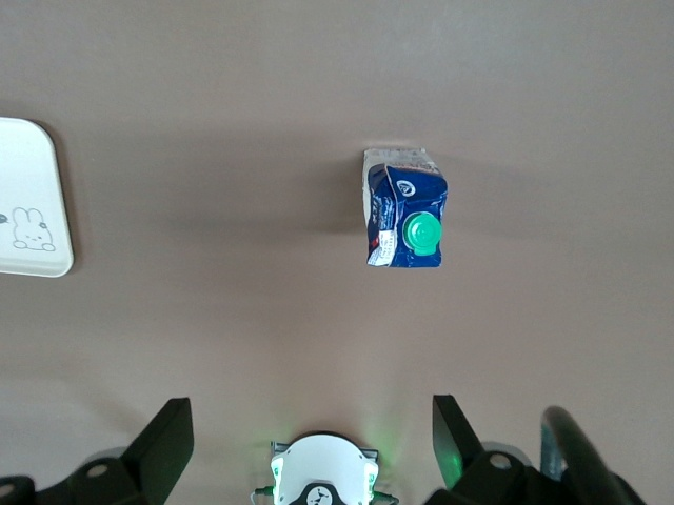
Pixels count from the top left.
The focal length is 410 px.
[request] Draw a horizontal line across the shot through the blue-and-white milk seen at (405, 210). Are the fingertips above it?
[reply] no
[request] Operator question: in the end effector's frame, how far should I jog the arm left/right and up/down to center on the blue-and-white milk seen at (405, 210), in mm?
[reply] right 69; up 75
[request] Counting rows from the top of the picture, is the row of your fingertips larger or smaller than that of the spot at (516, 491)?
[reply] smaller
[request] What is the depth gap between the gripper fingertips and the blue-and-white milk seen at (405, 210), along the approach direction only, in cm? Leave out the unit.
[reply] 19.0
